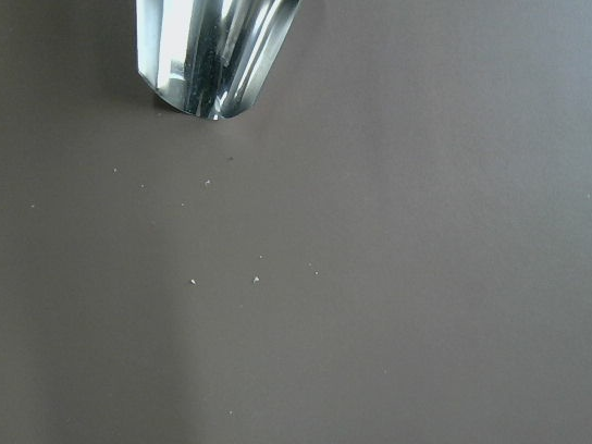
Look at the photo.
Need depth of the spot at <263, 180> from the camera. 31 centimeters
If I'm looking through this camera, how far away is the spot at <93, 120>? 31 centimeters
What's the distance from my viewpoint to the spot at <313, 76>? 31 centimeters
From this vantage point, how far off is the spot at <422, 417>? 33 centimeters
Looking at this photo, what's the depth of the spot at <139, 297>? 31 centimeters
Depth to the spot at <261, 428>, please. 32 centimeters
